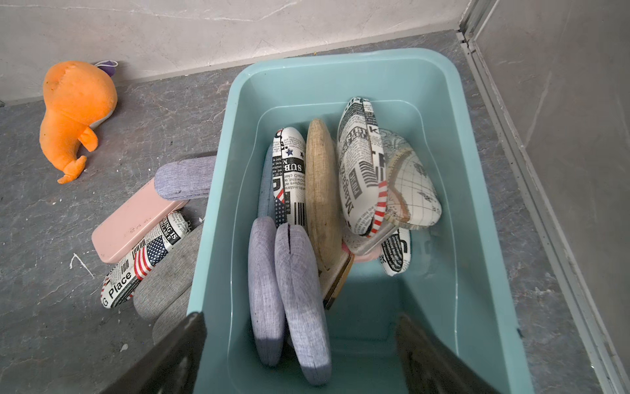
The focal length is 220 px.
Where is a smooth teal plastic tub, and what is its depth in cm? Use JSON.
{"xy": [451, 290], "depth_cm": 19.0}
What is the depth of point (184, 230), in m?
0.354
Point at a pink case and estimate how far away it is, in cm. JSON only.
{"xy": [128, 225], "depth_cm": 36.8}
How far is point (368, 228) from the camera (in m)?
0.176
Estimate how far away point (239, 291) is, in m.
0.223
